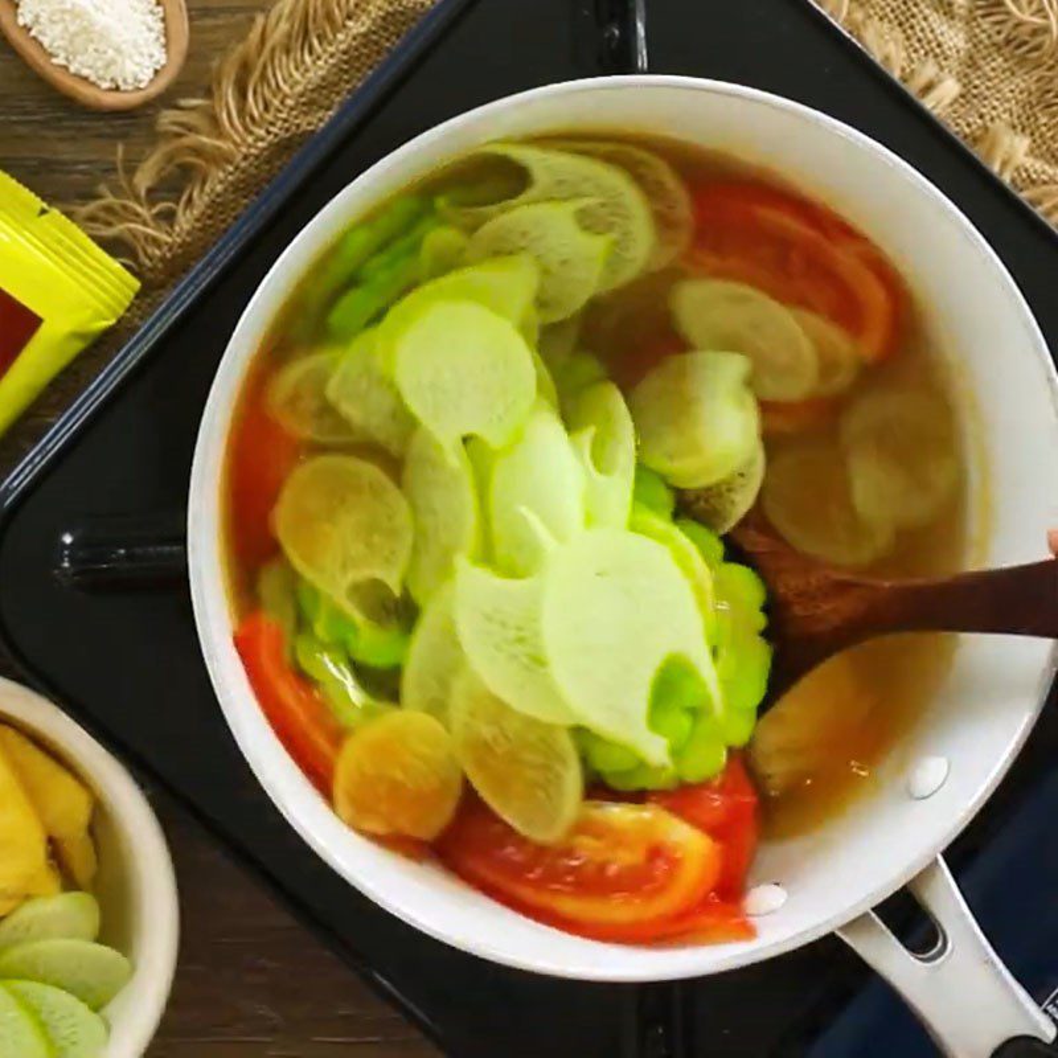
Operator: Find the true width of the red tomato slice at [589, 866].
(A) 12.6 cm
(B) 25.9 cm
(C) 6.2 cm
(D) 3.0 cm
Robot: (D) 3.0 cm
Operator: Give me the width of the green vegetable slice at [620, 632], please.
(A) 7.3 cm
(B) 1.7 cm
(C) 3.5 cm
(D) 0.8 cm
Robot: (C) 3.5 cm
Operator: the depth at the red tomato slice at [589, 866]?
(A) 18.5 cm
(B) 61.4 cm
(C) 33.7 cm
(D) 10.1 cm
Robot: (B) 61.4 cm
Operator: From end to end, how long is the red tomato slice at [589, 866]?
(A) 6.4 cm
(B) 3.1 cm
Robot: (A) 6.4 cm
